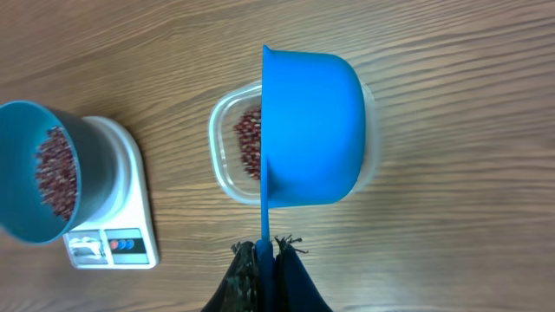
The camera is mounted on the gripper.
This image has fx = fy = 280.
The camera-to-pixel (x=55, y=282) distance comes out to 467mm.
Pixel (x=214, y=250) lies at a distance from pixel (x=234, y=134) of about 170mm.
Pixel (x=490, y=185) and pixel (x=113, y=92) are 485mm apart.
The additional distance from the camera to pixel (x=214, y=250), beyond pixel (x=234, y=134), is 67mm.
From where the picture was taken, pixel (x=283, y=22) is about 329mm away.
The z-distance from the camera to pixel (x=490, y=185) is 281mm.
